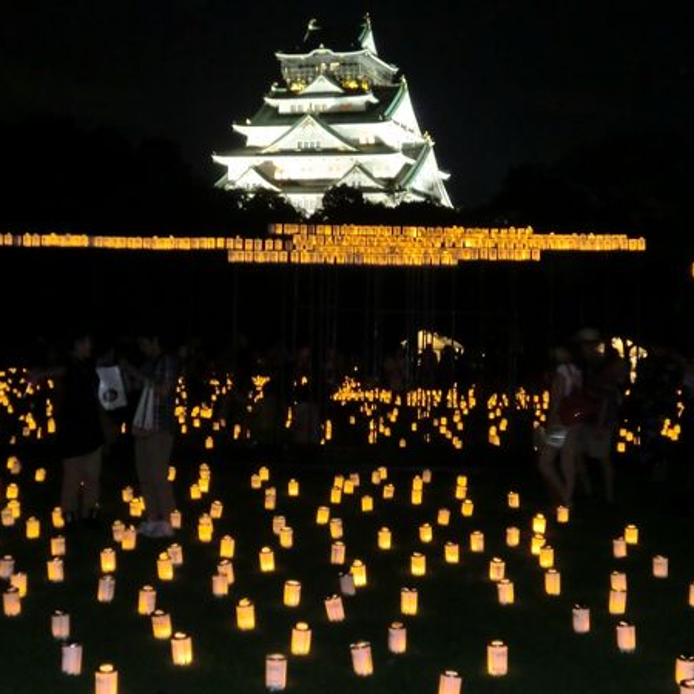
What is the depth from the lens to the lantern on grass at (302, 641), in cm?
673.0
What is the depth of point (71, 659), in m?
6.336
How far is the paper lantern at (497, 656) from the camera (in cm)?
641.0
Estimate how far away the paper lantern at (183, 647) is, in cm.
649.6
